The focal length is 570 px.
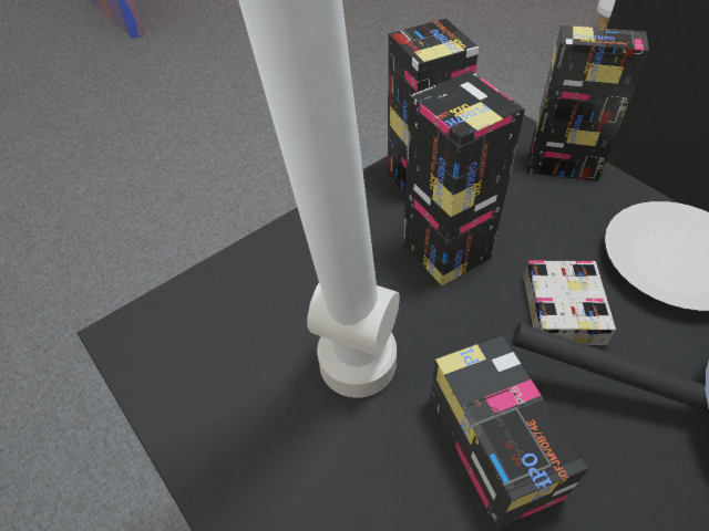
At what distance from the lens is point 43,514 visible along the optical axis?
1.319 metres

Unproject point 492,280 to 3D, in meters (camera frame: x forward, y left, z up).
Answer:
(0.636, -0.154, -0.017)

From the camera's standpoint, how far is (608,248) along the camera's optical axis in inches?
24.77

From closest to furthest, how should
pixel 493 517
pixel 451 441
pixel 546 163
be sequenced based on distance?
pixel 493 517, pixel 451 441, pixel 546 163

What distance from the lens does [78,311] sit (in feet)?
5.540

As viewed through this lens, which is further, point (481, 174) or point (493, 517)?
point (481, 174)

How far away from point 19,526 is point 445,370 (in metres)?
1.286

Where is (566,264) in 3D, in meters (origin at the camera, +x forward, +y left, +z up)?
(0.607, -0.226, 0.001)

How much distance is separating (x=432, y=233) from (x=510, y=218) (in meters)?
0.148

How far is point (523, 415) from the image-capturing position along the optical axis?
455mm

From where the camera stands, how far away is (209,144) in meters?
2.168

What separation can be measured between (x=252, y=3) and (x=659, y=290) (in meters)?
0.542

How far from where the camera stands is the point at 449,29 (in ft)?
2.001

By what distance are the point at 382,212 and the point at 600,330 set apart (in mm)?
287

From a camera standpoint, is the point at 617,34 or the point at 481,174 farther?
the point at 617,34

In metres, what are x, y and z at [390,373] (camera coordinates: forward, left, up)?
(0.544, -0.034, -0.103)

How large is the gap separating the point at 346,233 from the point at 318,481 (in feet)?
0.827

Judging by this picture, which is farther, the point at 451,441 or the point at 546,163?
the point at 546,163

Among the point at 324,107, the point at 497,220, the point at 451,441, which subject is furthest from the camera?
the point at 497,220

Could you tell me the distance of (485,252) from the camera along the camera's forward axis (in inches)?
25.09

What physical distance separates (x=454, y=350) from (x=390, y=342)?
0.249 feet

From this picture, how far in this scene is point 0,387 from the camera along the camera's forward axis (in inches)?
60.46

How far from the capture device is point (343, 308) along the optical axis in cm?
45.0
